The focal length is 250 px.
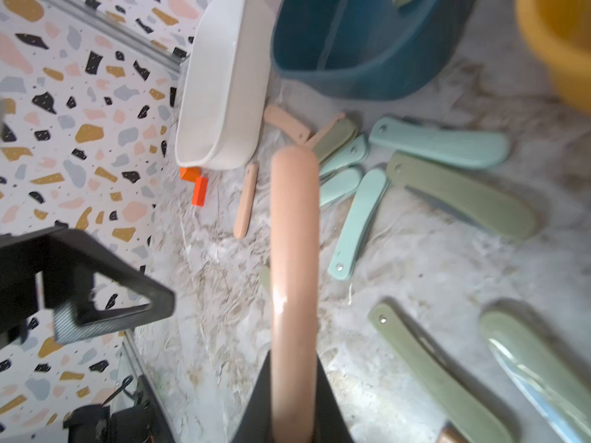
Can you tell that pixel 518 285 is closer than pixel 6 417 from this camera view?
Yes

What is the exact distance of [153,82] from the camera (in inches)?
26.99

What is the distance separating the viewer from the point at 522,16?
0.354 feet

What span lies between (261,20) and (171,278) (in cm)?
45.8

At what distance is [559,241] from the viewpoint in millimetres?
137

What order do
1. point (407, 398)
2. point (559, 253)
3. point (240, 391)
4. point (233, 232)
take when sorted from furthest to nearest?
point (233, 232) > point (240, 391) > point (407, 398) > point (559, 253)

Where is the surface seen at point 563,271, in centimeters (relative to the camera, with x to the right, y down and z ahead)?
(14.3, 2.5, 13.5)

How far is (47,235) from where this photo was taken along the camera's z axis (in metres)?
0.14

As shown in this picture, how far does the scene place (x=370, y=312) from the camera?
0.20m

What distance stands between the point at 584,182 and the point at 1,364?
0.97 m

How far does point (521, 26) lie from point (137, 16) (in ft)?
2.45

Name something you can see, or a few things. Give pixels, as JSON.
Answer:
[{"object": "peach knife", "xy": [293, 268]}]

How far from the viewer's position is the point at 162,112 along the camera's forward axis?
2.332ft

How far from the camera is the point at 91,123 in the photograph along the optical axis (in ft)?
2.00

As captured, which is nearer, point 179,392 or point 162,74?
point 179,392

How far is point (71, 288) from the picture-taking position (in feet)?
0.48

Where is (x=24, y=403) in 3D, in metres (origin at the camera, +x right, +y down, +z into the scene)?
(-0.648, 0.406, 0.585)

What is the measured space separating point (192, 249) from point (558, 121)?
1.571 ft
